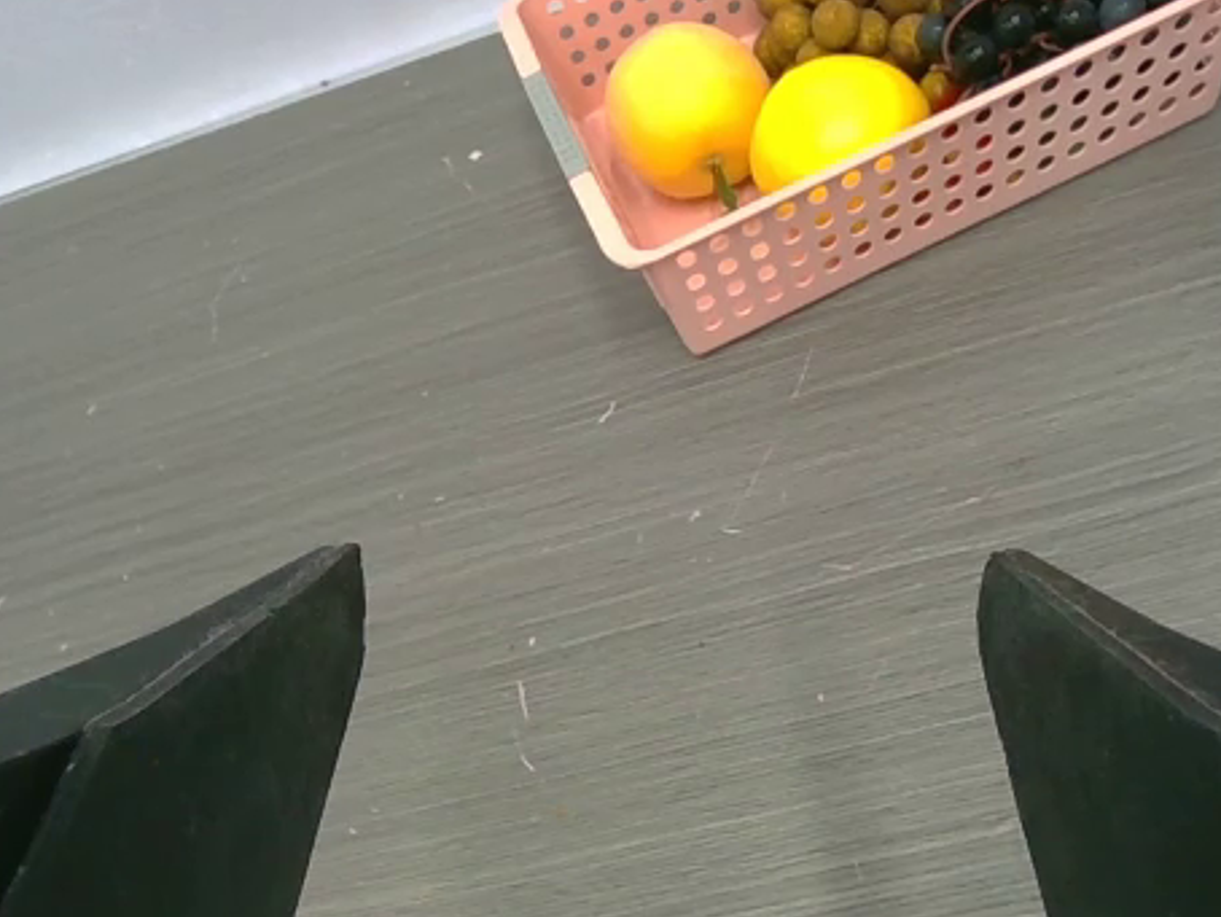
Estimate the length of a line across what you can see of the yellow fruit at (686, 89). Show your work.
True size ~ 7.9 cm
Edges: (663, 192), (701, 24)
Size in pixels = sqrt((701 - 663)**2 + (192 - 24)**2) = 172 px
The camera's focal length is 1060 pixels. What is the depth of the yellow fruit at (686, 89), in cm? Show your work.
Distance from the camera = focal length * true size / size in pixels = 1060 * 7.9 / 172 = 48.7 cm
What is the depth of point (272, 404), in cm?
55.3
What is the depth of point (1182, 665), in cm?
9.8
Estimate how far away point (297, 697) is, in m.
0.125
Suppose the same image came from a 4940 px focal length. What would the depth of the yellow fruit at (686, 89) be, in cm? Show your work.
Distance from the camera = focal length * true size / size in pixels = 4940 * 7.9 / 172 = 226.9 cm
